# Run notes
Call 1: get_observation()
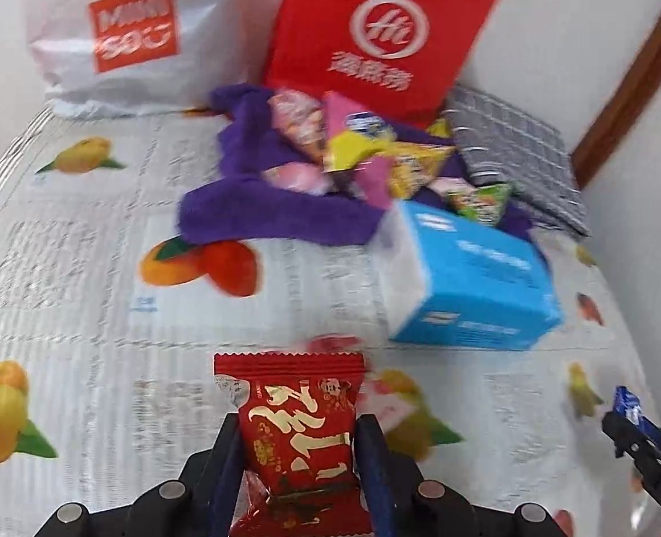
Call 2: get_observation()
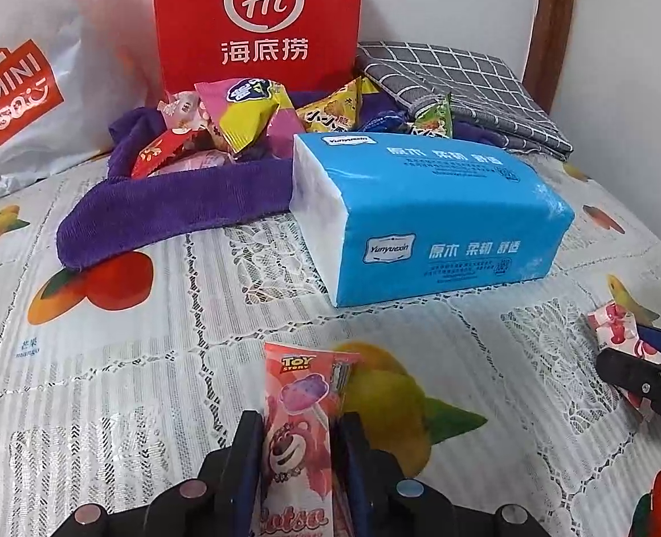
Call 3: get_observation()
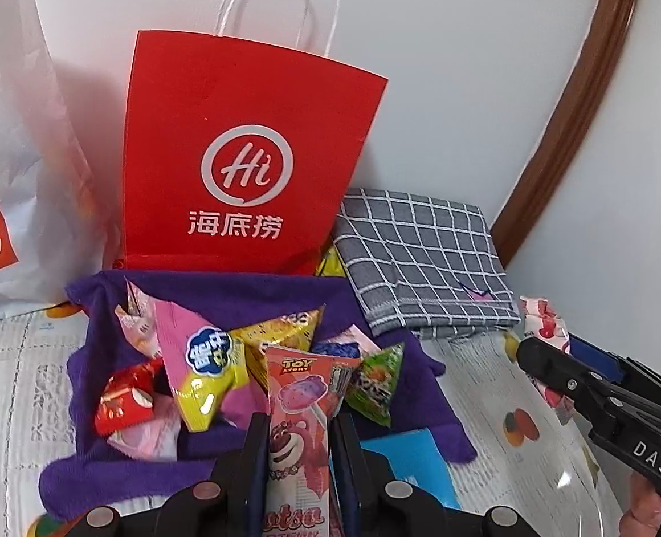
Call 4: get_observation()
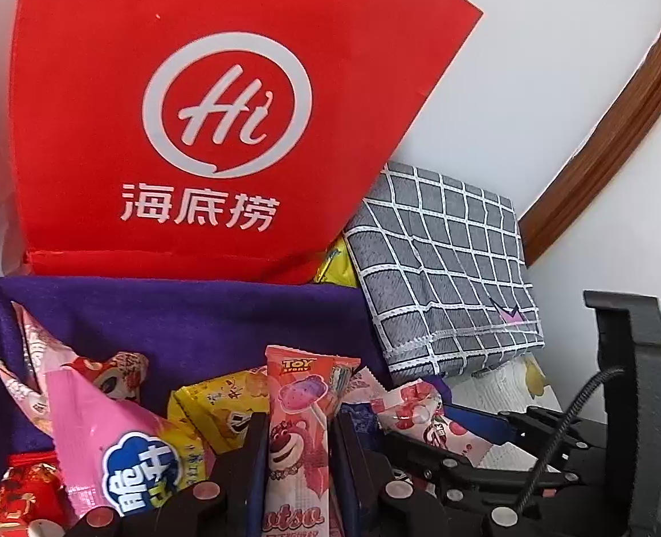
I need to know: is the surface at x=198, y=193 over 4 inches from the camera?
yep
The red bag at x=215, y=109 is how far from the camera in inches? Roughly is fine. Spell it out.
six inches
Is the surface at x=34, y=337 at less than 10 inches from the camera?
yep
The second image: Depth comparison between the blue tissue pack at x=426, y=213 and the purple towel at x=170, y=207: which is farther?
the purple towel
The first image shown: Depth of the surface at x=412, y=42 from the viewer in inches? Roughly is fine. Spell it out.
fourteen inches
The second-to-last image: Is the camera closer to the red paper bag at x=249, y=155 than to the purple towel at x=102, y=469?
nope
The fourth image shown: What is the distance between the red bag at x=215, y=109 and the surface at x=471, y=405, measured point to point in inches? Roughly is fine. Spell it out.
thirteen inches
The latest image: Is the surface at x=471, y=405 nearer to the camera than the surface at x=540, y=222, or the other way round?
the surface at x=471, y=405
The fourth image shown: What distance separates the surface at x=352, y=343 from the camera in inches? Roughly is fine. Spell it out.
eleven inches
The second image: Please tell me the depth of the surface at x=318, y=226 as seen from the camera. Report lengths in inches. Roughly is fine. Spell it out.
seven inches
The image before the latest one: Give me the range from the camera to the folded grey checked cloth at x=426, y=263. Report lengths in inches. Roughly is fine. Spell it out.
nineteen inches
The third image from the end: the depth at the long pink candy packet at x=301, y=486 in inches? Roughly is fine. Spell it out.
three inches
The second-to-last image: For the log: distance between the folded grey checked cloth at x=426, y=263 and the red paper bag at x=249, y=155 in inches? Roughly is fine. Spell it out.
twelve inches
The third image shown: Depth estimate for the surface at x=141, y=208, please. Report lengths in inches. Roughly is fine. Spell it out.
eleven inches
